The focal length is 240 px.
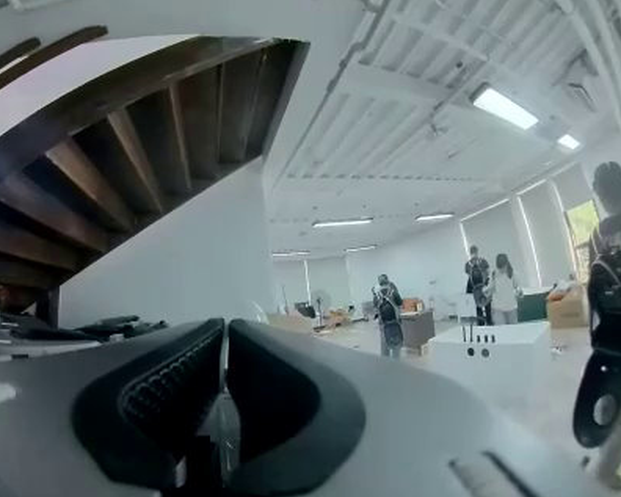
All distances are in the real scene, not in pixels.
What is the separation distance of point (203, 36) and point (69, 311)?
208.5cm

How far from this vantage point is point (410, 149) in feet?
8.717

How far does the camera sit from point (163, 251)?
1.604 metres

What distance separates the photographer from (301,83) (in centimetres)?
116.4

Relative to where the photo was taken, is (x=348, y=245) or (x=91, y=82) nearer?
(x=91, y=82)

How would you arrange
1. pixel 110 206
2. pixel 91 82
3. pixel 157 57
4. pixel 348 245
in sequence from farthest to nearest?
pixel 348 245 > pixel 110 206 > pixel 157 57 > pixel 91 82

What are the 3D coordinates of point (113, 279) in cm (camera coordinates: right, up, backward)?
(-144.2, -30.8, -140.3)

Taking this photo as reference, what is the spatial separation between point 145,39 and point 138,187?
2.751ft

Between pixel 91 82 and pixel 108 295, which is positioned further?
pixel 108 295

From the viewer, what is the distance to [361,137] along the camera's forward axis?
7.406 feet

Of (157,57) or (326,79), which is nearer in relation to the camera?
(157,57)

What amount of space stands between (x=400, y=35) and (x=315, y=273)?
5.019 metres

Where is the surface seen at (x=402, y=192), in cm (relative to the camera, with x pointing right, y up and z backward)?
(152.1, 86.5, -391.2)

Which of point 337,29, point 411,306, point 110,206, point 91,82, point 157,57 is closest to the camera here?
point 91,82

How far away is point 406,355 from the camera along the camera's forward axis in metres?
4.541

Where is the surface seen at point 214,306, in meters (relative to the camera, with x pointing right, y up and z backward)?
(-0.716, -0.472, -1.740)

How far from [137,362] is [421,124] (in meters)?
2.443

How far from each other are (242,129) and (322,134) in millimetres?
878

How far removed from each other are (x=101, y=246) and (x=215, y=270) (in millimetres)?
906

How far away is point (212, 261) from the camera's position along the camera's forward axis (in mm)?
1783

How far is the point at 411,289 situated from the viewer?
18.112ft

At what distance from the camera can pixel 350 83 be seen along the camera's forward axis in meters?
1.295

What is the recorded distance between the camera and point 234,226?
190.8 cm
